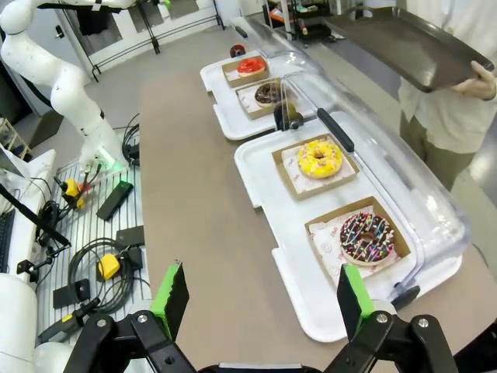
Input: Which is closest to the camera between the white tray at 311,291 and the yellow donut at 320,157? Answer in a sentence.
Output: Of the white tray at 311,291 and the yellow donut at 320,157, the one in front from the camera's view is the white tray.
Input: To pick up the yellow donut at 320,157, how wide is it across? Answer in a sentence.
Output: The yellow donut at 320,157 measures 92 millimeters across.
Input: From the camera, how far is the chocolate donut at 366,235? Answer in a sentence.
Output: The estimated depth of the chocolate donut at 366,235 from the camera is 437 millimeters.
